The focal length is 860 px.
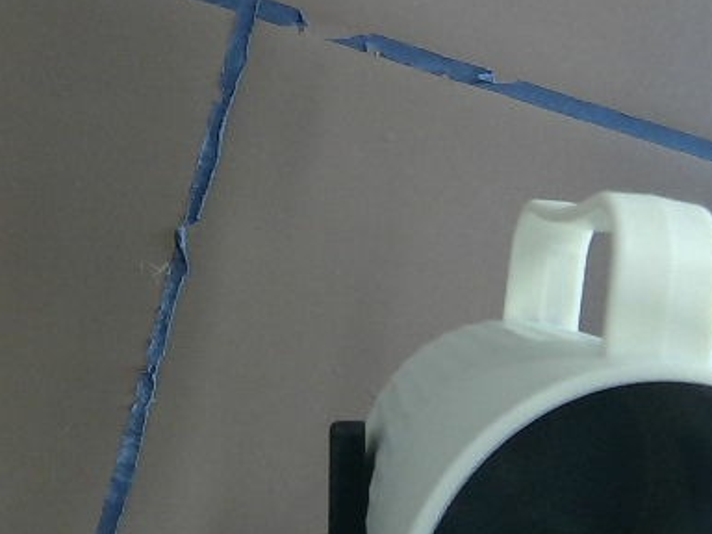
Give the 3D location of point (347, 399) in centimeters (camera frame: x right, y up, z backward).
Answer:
(-0.4, -6.4, -42.3)

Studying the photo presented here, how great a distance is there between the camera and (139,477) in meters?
0.401

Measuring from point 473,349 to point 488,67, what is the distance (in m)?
0.241

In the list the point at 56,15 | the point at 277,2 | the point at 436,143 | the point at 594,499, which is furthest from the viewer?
the point at 436,143

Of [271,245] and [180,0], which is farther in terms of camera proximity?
[271,245]

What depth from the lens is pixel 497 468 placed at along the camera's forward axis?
218 millimetres

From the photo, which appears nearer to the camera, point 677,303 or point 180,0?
point 677,303

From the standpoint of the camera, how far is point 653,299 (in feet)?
0.521

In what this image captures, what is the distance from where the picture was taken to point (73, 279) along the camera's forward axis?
0.380 meters

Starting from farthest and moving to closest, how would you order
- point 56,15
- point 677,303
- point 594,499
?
point 56,15
point 594,499
point 677,303

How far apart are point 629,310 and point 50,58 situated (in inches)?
11.43

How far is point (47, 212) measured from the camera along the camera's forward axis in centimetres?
37.4

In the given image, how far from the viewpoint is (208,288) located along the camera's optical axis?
15.65 inches

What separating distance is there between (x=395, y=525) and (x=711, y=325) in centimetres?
7.0

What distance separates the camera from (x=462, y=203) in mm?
426

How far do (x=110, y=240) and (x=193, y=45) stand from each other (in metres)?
0.094

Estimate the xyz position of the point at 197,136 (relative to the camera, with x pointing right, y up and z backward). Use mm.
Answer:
(-72, 59, -386)

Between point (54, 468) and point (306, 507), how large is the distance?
0.118 meters

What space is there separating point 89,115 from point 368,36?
0.132 meters

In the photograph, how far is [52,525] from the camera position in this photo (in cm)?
39.3

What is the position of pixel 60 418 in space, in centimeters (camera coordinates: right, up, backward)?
(-13.1, -6.7, -38.7)

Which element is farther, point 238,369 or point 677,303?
point 238,369

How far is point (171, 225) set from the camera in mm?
389
